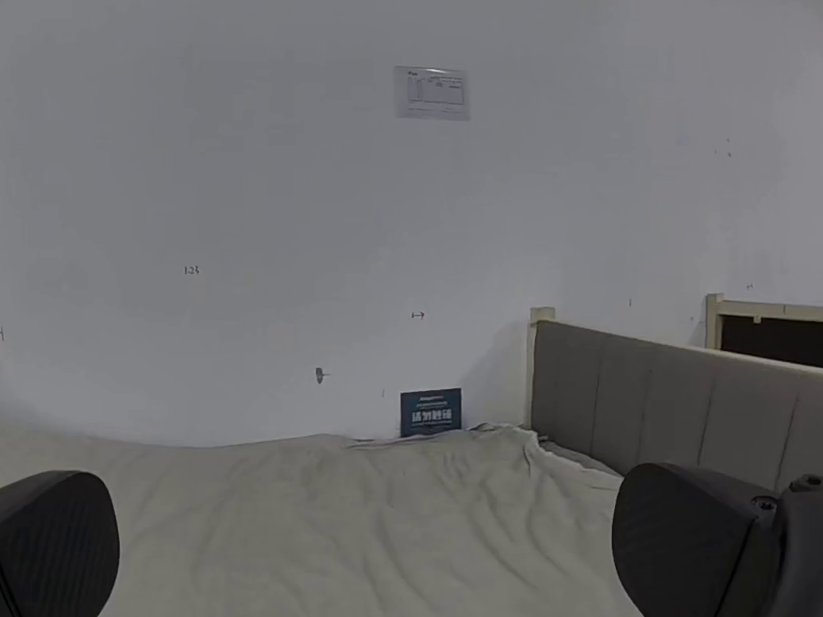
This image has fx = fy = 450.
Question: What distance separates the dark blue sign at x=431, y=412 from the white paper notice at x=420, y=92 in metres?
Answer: 0.93 metres

